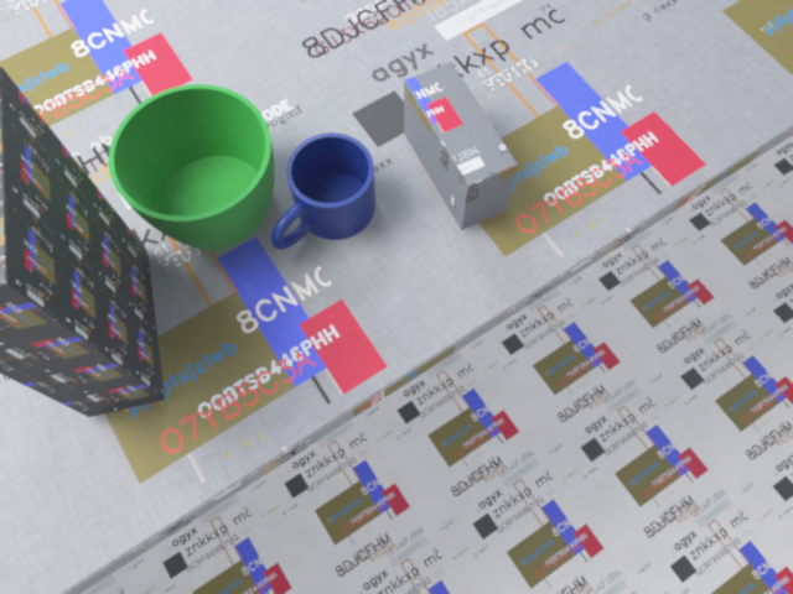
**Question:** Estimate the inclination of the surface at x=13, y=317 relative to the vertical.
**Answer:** About 0°

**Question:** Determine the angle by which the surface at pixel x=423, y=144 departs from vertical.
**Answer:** About 0°

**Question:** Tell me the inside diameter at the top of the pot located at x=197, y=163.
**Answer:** About 119 mm

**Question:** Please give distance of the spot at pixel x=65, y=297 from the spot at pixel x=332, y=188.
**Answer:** About 278 mm

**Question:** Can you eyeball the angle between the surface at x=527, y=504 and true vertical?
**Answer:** About 90°

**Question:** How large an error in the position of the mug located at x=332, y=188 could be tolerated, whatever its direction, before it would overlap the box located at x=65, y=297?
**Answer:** About 109 mm

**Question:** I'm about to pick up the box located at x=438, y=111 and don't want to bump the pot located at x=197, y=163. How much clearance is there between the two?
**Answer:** About 121 mm

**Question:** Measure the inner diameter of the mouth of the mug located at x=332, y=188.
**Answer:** About 64 mm

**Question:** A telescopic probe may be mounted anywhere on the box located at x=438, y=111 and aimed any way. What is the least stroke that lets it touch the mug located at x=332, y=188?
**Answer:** About 52 mm

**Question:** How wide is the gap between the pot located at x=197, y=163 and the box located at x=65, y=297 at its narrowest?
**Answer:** About 10 mm

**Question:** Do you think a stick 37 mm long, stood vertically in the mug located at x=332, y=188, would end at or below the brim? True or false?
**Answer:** True

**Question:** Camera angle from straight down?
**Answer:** About 22°

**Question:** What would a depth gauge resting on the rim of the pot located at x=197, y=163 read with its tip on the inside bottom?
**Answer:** About 77 mm

